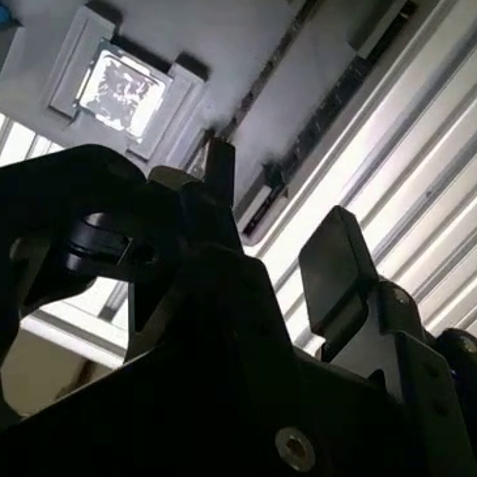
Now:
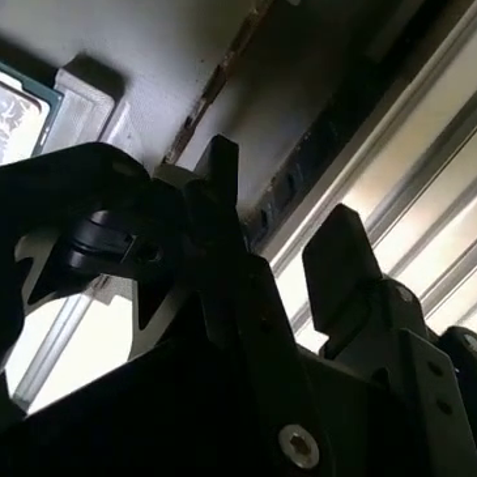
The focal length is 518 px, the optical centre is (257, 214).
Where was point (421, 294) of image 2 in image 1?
[399, 219]
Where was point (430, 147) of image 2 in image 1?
[401, 115]
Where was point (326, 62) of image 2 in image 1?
[334, 59]
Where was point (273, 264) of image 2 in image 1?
[298, 196]
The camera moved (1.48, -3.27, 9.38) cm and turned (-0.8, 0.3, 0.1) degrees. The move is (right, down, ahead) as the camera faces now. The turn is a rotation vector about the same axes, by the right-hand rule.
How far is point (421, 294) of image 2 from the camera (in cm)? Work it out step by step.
Same point in image 1: (399, 219)
Lens distortion: small
With the camera's turn undone = (399, 219) rotated by (0.8, -0.3, -0.1) degrees = (396, 212)
Disparity in y = 212 - 294 = -82 px
Pixels from centre = 212 - 214 = -2 px
Depth = (focal length * move down - pixels from centre * move ahead) / disparity = (518 * (-3.27) - (-2) * 9.38) / (-82) = (-1693.86 - (-18.76)) / (-82) = -1675.1 / (-82) = 20.4 cm
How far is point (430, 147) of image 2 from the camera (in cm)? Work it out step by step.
Same point in image 1: (401, 115)
Lens distortion: small
With the camera's turn undone = (401, 115) rotated by (0.8, -0.3, -0.1) degrees = (398, 107)
Disparity in y = 107 - 147 = -40 px
Pixels from centre = 107 - 214 = -107 px
Depth = (focal length * move down - pixels from centre * move ahead) / disparity = (518 * (-3.27) - (-107) * 9.38) / (-40) = (-1693.86 - (-1003.66)) / (-40) = -690.2 / (-40) = 17.3 cm
